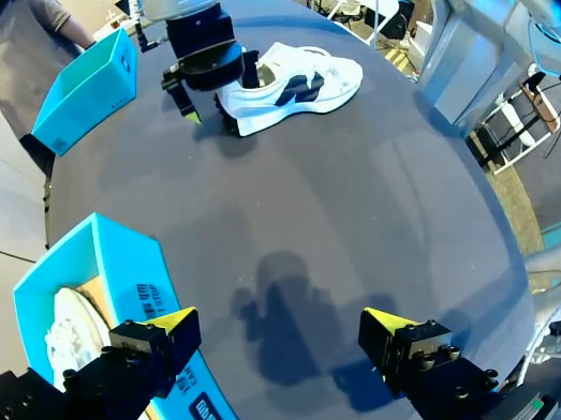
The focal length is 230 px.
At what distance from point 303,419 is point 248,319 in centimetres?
18.1

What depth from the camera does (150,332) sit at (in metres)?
0.064

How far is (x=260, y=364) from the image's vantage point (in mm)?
256

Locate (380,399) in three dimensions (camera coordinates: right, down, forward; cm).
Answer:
(15.1, 27.9, 22.5)

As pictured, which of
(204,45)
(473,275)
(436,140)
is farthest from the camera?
(436,140)

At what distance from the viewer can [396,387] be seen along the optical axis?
0.056 meters

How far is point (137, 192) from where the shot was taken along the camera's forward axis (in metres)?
0.351

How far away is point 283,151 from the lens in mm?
363

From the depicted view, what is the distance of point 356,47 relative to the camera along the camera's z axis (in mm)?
483

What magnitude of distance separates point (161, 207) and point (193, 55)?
0.789 ft

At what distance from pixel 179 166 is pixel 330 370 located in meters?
0.401

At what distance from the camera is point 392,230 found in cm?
31.3

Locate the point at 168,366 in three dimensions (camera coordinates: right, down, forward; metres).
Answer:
(-0.044, 0.061, 0.065)

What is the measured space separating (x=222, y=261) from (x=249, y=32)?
649mm

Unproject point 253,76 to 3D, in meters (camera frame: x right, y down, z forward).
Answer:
(-0.040, -0.201, 0.297)

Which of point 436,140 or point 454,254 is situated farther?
point 436,140

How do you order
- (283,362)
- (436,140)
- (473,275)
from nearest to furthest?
(283,362) → (473,275) → (436,140)

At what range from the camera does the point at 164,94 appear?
0.438m

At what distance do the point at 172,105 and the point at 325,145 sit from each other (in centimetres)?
34.0

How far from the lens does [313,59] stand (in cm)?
30.2

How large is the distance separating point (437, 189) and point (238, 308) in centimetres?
38.2

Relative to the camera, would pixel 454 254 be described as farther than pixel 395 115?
No
